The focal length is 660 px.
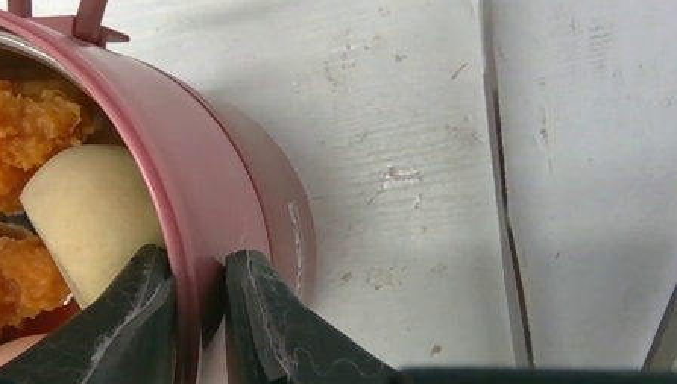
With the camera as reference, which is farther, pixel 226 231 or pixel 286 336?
pixel 226 231

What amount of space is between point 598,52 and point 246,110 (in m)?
0.143

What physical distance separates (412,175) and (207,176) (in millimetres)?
149

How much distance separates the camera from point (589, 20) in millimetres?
277

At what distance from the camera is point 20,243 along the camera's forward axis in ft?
0.554

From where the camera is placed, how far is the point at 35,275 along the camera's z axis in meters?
0.164

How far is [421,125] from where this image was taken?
0.937 feet

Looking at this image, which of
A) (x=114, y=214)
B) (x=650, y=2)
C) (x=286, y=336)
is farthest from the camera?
(x=650, y=2)

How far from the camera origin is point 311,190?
0.292 metres

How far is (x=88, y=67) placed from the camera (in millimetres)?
132

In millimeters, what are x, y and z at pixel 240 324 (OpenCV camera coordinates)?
(-15, 20, 98)

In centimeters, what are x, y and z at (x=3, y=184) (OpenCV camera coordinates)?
(-8.7, -0.2, 15.9)

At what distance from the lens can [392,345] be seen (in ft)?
0.934

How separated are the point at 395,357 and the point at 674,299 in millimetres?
105

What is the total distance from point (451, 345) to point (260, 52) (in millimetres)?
150

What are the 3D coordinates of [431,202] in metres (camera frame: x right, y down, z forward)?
(0.037, 0.004, 0.284)

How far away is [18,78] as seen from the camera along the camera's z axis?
0.171m

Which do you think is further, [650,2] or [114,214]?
[650,2]

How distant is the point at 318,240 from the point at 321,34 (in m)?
0.091

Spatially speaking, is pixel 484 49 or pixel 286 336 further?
pixel 484 49

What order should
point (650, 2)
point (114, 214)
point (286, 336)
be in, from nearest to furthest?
point (286, 336) < point (114, 214) < point (650, 2)

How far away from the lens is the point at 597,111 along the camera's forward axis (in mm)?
276

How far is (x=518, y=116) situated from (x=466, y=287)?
0.236 feet
